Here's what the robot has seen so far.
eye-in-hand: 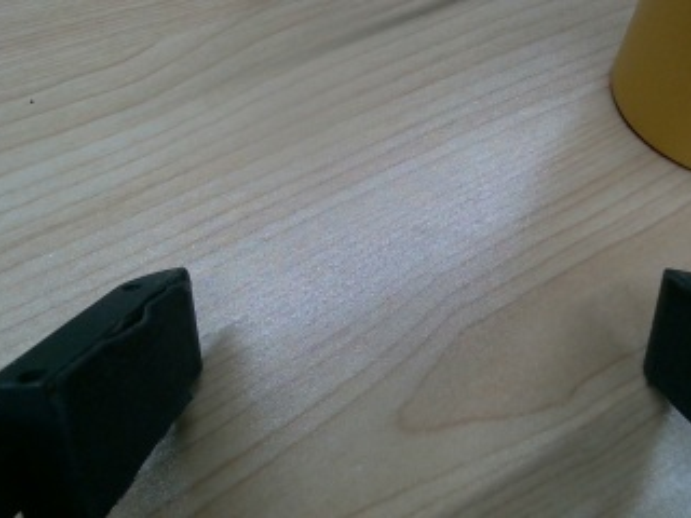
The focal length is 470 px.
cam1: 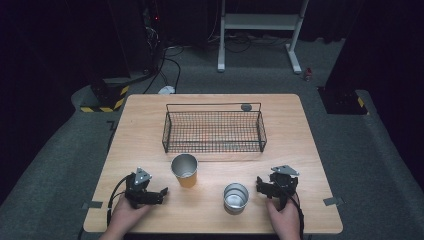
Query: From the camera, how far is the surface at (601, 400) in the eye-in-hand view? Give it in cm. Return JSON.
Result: {"estimate_cm": 9.1}
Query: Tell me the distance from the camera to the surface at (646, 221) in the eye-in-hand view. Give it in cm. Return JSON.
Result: {"estimate_cm": 10.9}
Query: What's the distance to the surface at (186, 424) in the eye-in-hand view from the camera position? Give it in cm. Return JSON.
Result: {"estimate_cm": 9.5}
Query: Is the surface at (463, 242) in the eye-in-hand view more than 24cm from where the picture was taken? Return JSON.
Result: {"estimate": false}
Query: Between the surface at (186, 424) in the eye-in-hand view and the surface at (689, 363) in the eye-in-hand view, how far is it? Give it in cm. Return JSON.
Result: {"estimate_cm": 9.2}
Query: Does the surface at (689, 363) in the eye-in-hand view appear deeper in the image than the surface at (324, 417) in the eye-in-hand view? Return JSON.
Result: {"estimate": false}
